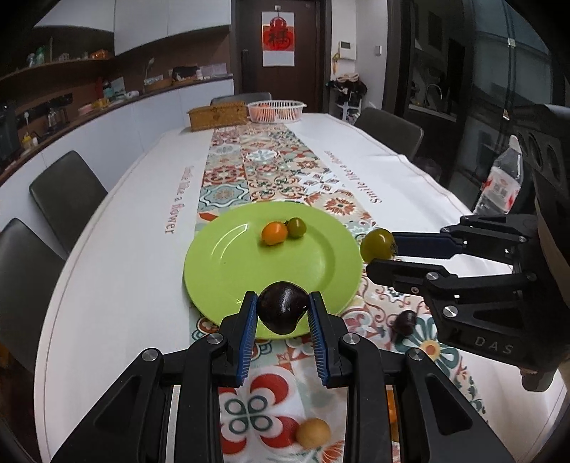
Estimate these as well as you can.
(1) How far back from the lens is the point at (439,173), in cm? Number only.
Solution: 174.7
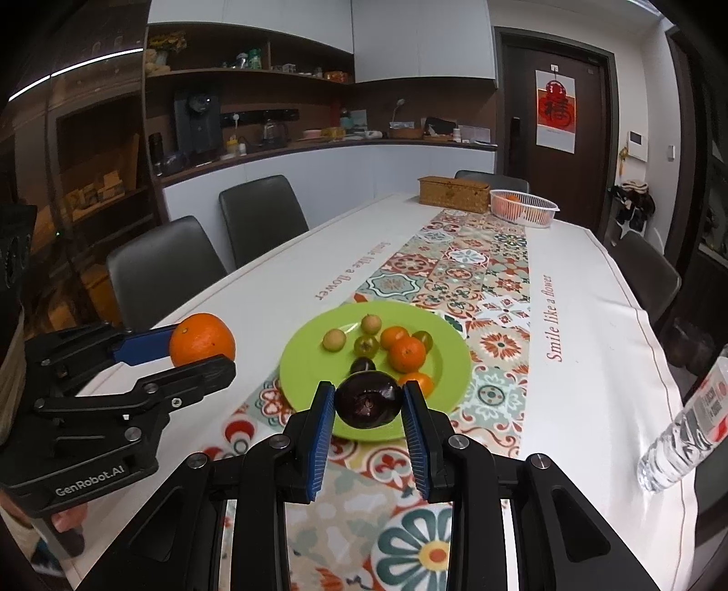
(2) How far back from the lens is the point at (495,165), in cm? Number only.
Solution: 155.9
